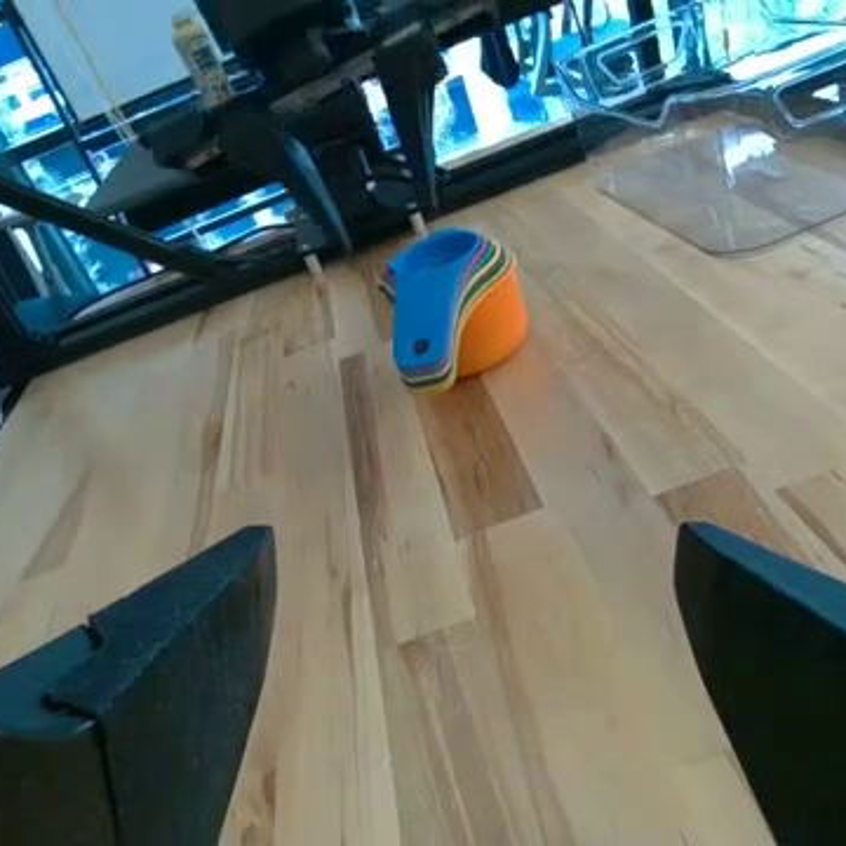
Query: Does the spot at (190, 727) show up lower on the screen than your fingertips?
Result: Yes.
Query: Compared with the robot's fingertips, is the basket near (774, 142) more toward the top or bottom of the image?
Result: Top.
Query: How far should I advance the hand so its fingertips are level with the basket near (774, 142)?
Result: 39.2 centimeters.
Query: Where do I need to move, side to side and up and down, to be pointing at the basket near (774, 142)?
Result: Right by 20.7 centimeters; up by 5.6 centimeters.
